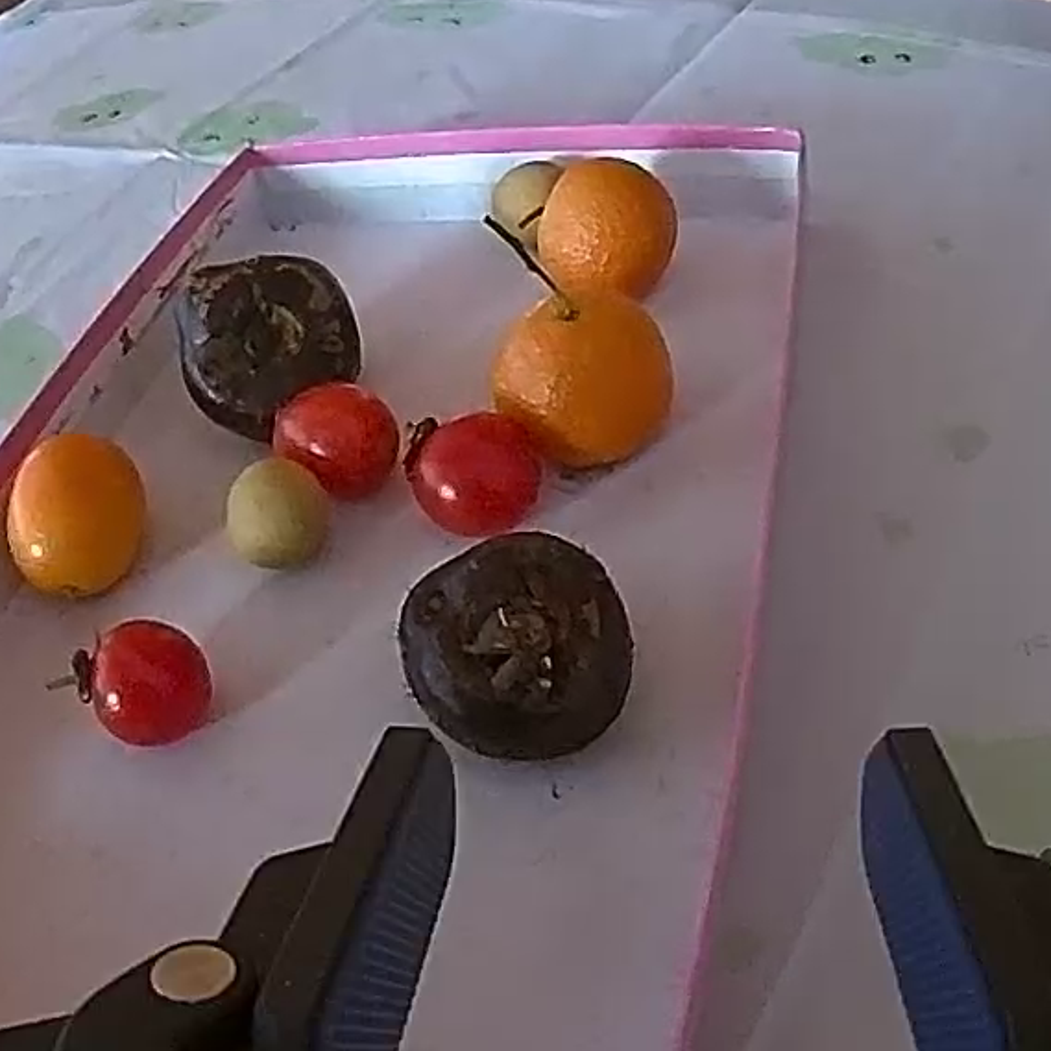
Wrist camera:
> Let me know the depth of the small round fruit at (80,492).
23.5 centimeters
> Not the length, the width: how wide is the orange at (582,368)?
4.0 centimeters
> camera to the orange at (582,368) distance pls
24.6 centimeters
